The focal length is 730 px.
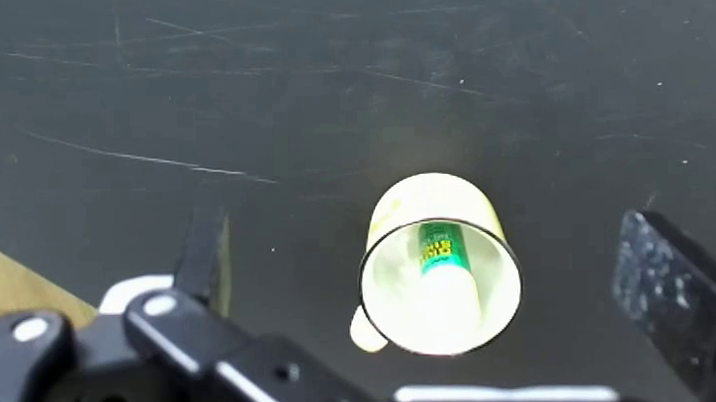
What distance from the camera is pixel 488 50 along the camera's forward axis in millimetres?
466

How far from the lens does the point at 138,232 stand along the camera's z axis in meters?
0.537

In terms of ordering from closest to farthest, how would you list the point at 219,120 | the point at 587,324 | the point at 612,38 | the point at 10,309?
the point at 612,38
the point at 219,120
the point at 587,324
the point at 10,309

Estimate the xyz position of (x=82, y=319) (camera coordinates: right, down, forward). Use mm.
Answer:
(-577, 249, 1491)

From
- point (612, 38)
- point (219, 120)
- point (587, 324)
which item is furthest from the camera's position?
point (587, 324)

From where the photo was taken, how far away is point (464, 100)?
1.576 ft

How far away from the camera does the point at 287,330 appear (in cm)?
56.4

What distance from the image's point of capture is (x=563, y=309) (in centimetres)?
53.9

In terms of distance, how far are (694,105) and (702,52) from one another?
3.3cm

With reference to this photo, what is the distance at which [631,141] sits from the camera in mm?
485

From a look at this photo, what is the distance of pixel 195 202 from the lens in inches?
20.63

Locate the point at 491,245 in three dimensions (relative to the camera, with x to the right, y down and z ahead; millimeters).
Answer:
(79, 26, 450)

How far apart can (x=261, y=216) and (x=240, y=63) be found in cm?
11.4

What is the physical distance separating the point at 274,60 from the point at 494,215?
0.176 m

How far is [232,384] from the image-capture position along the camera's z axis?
90 mm

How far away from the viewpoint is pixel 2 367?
96 mm

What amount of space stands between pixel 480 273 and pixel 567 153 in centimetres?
10.2

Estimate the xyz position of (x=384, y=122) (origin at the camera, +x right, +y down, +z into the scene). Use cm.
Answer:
(1.7, -5.3, 49.0)

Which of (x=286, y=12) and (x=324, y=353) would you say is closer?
(x=286, y=12)

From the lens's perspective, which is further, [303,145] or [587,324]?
[587,324]

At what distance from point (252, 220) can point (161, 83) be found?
0.119 metres

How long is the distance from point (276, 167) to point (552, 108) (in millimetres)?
188

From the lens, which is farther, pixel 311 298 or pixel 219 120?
pixel 311 298
